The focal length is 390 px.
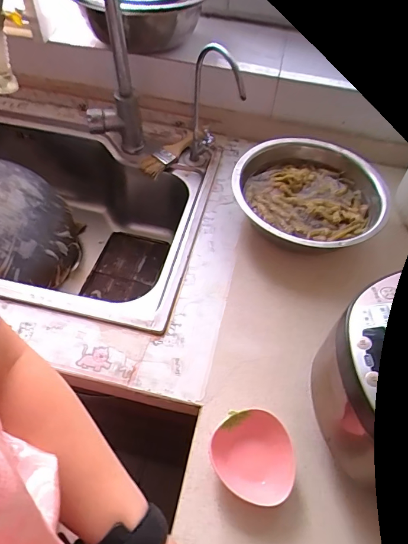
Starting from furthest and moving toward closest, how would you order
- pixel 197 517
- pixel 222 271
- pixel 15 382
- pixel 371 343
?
1. pixel 222 271
2. pixel 197 517
3. pixel 371 343
4. pixel 15 382

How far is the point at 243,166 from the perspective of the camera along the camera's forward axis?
2.260 feet

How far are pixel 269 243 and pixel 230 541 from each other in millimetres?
422

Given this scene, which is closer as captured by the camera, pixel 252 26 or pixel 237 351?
pixel 237 351

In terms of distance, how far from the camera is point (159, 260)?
0.861 meters

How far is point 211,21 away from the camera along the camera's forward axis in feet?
3.295

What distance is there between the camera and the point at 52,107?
0.864m

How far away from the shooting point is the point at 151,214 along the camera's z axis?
3.013 feet

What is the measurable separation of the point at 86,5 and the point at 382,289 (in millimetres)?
677

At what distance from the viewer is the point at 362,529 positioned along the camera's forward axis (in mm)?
434

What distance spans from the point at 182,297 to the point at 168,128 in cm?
42.9

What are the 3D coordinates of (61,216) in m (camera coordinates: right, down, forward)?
(-0.291, -0.113, 0.795)

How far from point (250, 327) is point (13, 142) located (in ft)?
2.268

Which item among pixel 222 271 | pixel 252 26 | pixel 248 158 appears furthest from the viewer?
pixel 252 26

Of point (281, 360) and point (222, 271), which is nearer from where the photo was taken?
point (281, 360)

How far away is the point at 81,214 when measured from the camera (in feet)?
3.029

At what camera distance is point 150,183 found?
81.9 centimetres

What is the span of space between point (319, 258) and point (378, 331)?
11.75 inches

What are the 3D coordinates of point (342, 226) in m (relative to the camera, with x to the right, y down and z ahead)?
(0.231, -0.076, 0.647)

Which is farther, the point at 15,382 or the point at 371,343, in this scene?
the point at 371,343

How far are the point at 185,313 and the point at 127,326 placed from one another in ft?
0.280

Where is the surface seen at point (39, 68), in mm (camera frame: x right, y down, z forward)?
(-356, -441, 844)

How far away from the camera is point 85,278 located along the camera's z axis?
0.838m
